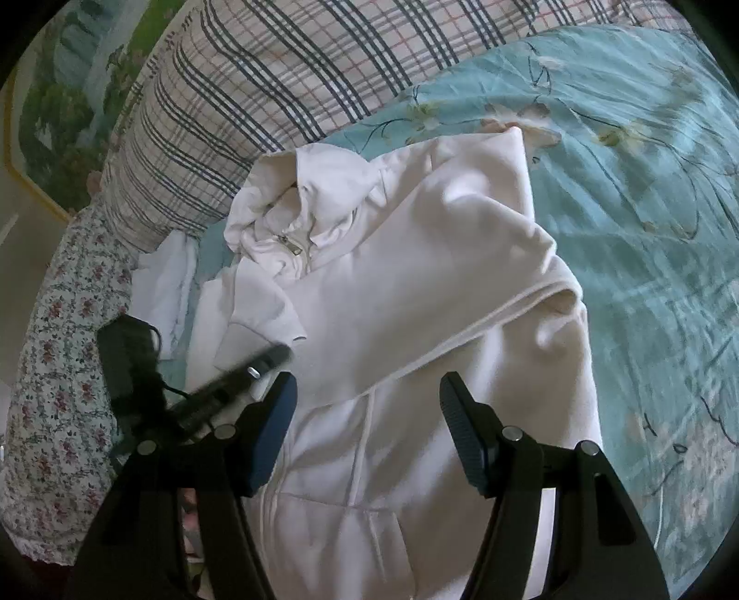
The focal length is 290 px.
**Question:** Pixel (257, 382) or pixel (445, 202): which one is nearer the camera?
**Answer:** pixel (257, 382)

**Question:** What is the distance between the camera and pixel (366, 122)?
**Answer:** Roughly 35.6 cm from the viewpoint.

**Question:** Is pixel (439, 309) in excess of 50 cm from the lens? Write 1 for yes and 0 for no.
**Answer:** 0

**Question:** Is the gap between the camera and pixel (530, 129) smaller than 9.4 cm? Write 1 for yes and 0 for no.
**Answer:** 0

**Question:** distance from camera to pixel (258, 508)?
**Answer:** Somewhere near 18.9 cm.

